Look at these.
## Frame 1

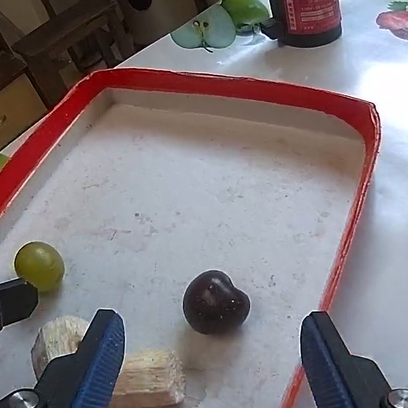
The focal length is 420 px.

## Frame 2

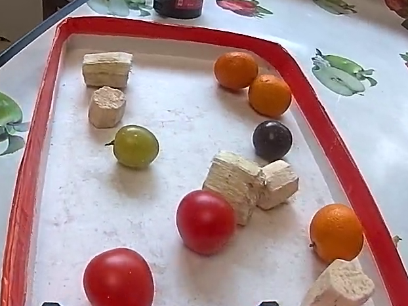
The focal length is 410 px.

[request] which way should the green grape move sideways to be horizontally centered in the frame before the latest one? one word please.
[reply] Right.
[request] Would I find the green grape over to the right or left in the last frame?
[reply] Left.
